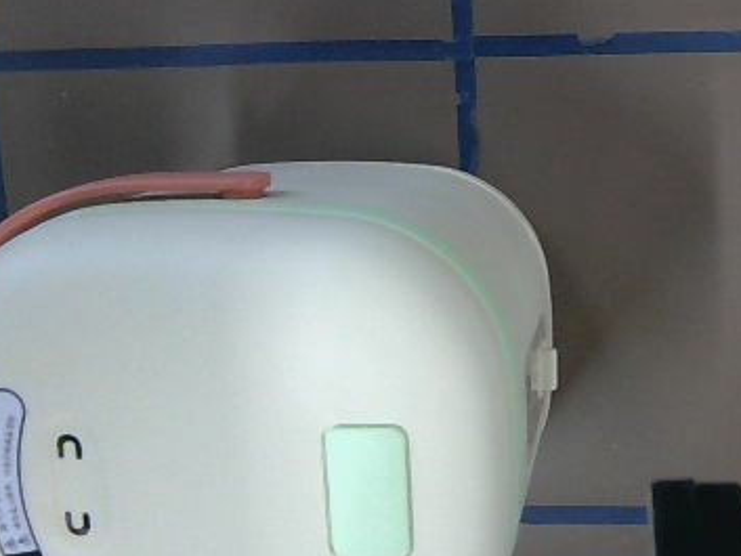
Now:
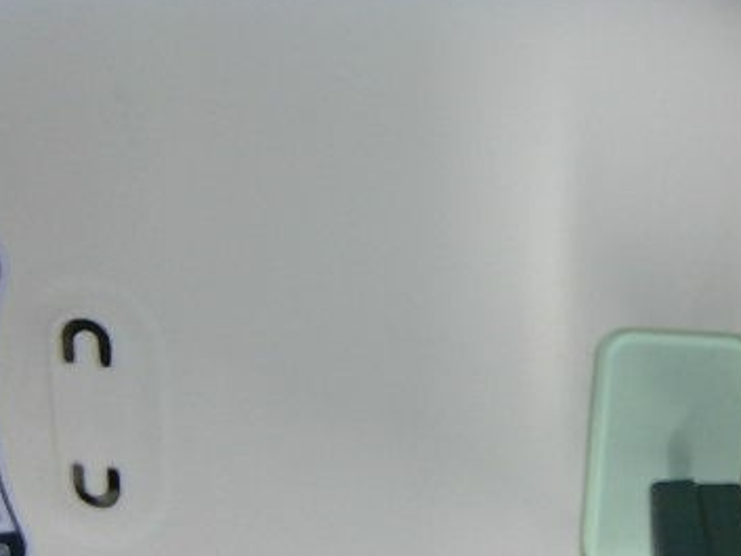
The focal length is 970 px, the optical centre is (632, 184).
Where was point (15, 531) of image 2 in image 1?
[37, 550]
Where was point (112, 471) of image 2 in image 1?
[85, 515]
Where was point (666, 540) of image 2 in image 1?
on the gripper
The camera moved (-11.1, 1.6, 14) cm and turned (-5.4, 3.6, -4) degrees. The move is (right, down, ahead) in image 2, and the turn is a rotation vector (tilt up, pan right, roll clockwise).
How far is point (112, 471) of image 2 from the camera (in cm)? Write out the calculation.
Match in image 1: (85, 515)
Lens distortion: small
Without the rotation = (85, 515) rotated by (5.4, -3.6, 4) degrees = (-2, 385)
Parallax in x = -2 - 112 = -114 px
Pixels from centre = -2 - 632 = -634 px
Depth = (focal length · move right - pixels from centre · move ahead) / parallax = (970 · (-11.1) - (-634) · 14) / (-114) = (-10767 - (-8876)) / (-114) = -1891 / (-114) = 16.6 cm
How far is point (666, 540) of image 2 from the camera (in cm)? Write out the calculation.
Match in image 1: it moves with the camera, so can't triangulate
Depth ≈ 13.7 cm
